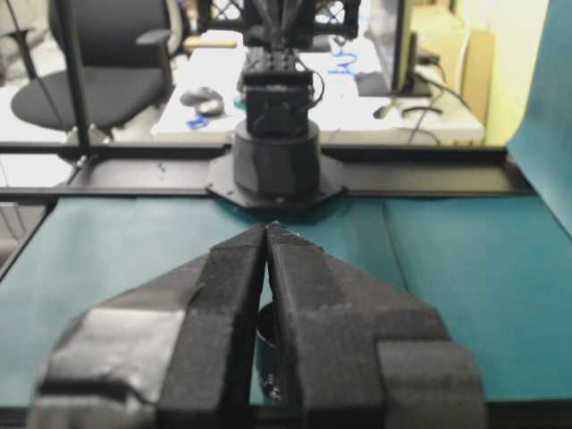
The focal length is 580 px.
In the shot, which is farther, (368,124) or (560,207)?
(368,124)

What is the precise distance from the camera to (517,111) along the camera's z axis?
177.3 centimetres

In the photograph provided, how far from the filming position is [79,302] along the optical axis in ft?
1.971

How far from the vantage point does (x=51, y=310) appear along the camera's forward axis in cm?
58.9

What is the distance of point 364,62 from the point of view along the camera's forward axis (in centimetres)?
141.8

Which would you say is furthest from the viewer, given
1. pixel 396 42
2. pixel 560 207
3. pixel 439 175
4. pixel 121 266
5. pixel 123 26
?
pixel 123 26

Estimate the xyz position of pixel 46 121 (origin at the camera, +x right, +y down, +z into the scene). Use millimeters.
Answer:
(-708, -306, 1747)

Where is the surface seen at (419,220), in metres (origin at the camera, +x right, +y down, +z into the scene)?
(0.178, -0.003, 0.754)

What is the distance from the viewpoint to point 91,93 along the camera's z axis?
74.85 inches

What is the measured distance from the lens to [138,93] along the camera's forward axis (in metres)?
1.905

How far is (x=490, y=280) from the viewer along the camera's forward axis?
644mm

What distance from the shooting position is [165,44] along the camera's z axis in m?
1.947

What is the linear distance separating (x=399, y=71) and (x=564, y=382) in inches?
28.63

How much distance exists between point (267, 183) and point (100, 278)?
0.793 feet

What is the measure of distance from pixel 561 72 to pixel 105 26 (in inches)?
67.04

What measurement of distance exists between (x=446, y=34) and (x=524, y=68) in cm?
28.9

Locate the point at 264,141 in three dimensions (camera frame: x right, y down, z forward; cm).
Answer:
(-2.3, -10.1, 72.3)

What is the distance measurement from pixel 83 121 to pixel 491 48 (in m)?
1.478

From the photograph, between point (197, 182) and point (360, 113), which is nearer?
point (197, 182)

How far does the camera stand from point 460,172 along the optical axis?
2.873 feet

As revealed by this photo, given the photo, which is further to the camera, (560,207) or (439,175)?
(439,175)

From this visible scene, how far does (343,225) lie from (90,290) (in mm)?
315

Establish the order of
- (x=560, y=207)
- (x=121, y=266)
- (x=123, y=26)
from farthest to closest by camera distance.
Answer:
(x=123, y=26) > (x=560, y=207) > (x=121, y=266)
